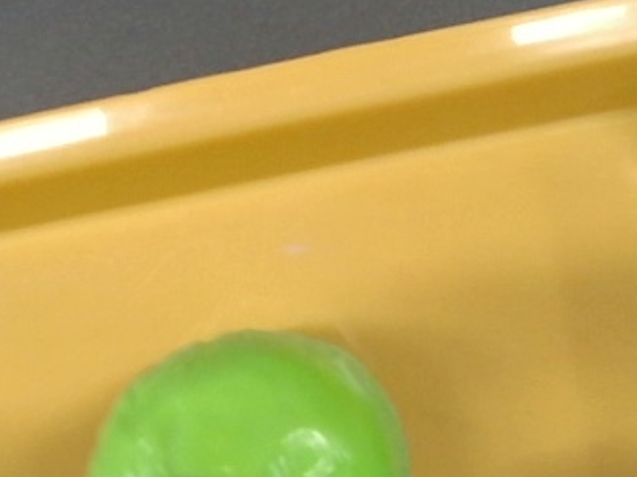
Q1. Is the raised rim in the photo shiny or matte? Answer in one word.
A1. Shiny

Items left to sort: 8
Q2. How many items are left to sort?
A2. 8 items

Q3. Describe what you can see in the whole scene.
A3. A shiny, rounded green object sits on a yellow-orange tray, partly cut off by the bottom of the photo. The tray has a raised rim with bright reflections on it, and a dark grey surface is visible beyond the rim.

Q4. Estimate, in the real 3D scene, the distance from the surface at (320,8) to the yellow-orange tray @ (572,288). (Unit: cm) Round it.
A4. Around 10 cm, point to point.

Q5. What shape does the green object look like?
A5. Rounded, like a ball

